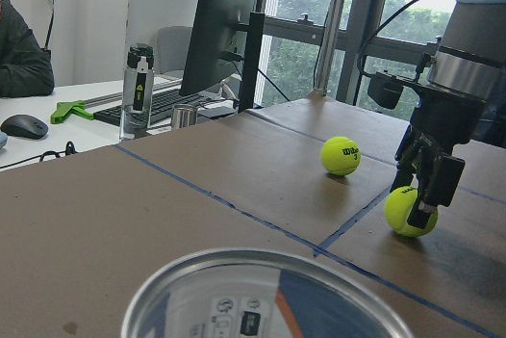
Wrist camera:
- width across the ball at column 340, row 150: 6.4 cm
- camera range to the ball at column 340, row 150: 75.7 cm
